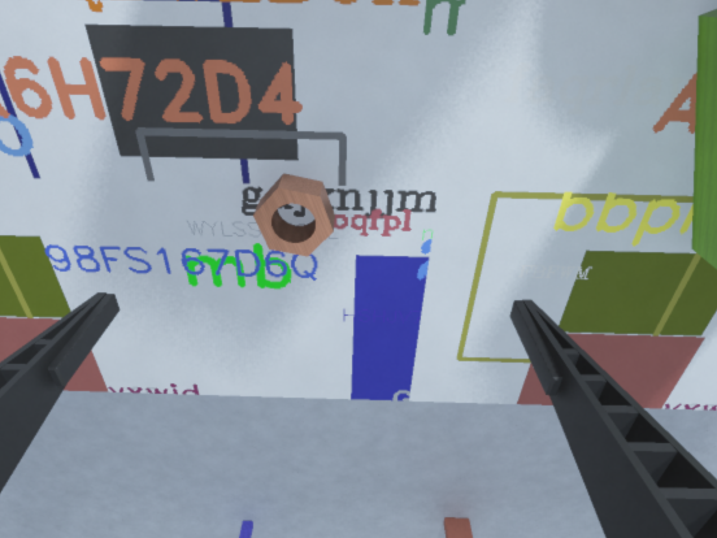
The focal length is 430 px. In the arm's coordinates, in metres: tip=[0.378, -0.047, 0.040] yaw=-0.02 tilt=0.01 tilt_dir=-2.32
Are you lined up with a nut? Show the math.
Nut: pixel (287, 231)
Where the gripper would land: (331, 171)
Offset right in the image ≈ -0.020 m
Offset up in the image ≈ -0.027 m
Image right, in the arm's axes = (cos(yaw), sin(yaw)) = (cos(-0.02), sin(-0.02)) = (1.000, -0.020)
Image up, in the arm's axes = (-sin(yaw), cos(yaw)) = (0.020, 1.000)
Move = offset right × image right + offset up × image up = -0.020 × (1.000, -0.020) + (-0.027) × (0.020, 1.000) = (-0.021, -0.027) m
Goal = tip + move = (0.378, -0.047) + (-0.021, -0.027) = (0.357, -0.074) m
Distance to move = √((-0.021)² + (-0.027)²) = 0.034 m
Lined up (within 0.02 m)? 0.034 ≥ 0.02, so no
